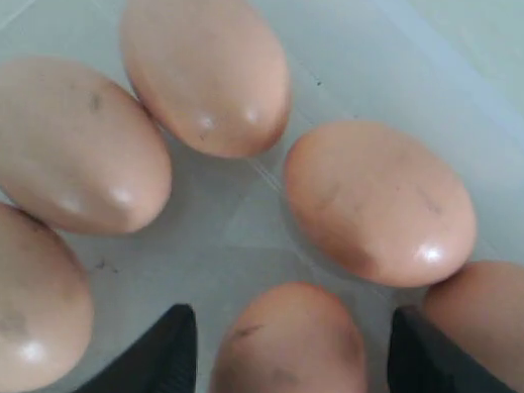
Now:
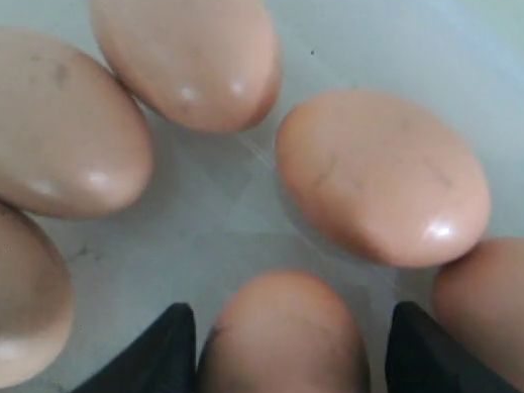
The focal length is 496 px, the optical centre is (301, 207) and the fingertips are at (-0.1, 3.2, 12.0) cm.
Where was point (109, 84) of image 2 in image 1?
[136, 111]
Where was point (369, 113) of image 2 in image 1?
[369, 144]
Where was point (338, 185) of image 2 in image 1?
[341, 208]
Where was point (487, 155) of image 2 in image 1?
[473, 186]
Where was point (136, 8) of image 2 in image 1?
[163, 43]
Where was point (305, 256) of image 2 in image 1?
[307, 273]
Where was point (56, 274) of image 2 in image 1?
[78, 285]
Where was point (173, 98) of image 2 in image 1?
[192, 126]
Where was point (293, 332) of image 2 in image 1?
[301, 337]
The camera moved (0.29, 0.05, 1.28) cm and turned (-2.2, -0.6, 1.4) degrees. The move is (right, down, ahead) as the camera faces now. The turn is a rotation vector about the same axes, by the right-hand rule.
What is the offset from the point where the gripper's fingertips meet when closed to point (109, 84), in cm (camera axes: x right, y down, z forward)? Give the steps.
Same point in image 1: (136, 111)
Lens distortion: small
With the camera's turn undone = (136, 111) rotated by (2.2, 0.6, -1.4) degrees = (138, 95)
Shift in x = 138 - 109 = 29 px
Pixels from centre = 138 - 301 = -163 px
Depth = (focal length * move right - pixels from centre * move ahead) / shift = (496 * 0.29 - (-163) * 1.28) / 29 = (143.84 - (-208.64)) / 29 = 352.48 / 29 = 12.2 cm
Right of the camera = (x - centre x) * depth / focal length = (109 - 301) * 12.2 / 496 = -4.7 cm
Down from the camera = (y - centre y) * depth / focal length = (84 - 207) * 12.2 / 496 = -3.0 cm
From the fingertips = (right, down, depth) - fingertips = (-4.7, -3.0, 12.2) - (-0.1, 3.2, 12.0) = (-4.6, -6.2, 0.2) cm
Between the fingers? no
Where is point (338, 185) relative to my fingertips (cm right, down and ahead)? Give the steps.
Same point in image 1: (341, 208)
Lens distortion: small
With the camera's turn undone = (341, 208) rotated by (2.2, 0.6, -1.4) degrees = (346, 188)
Shift in x = 346 - 338 = 8 px, too small to triangulate
Depth ~ 11.8 cm
Right of the camera = (x - centre x) * depth / focal length = (338 - 301) * 11.8 / 496 = 0.9 cm
Down from the camera = (y - centre y) * depth / focal length = (185 - 207) * 11.8 / 496 = -0.5 cm
From the fingertips = (right, down, depth) - fingertips = (0.9, -0.5, 11.8) - (-0.1, 3.2, 12.0) = (1.0, -3.7, -0.2) cm
Between the fingers? no
